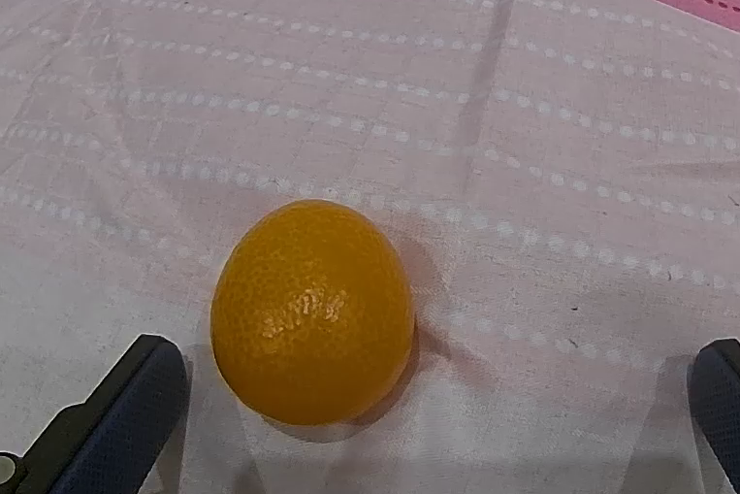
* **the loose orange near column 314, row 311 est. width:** 3.5 centimetres
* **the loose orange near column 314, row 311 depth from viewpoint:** 8.8 centimetres
